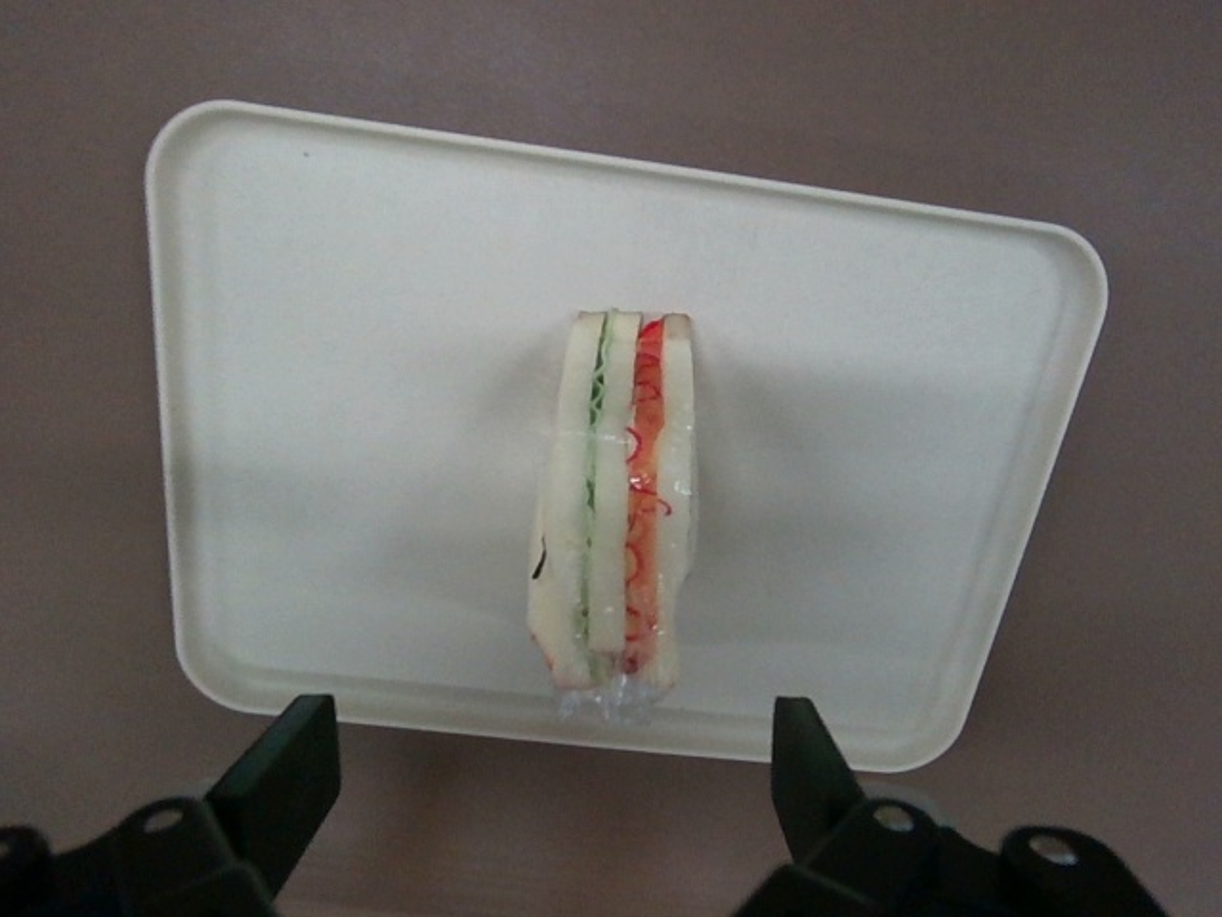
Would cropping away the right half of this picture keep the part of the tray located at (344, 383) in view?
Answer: Yes
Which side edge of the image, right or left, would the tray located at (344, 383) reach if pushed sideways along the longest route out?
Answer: Right
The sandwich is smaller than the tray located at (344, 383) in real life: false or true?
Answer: True
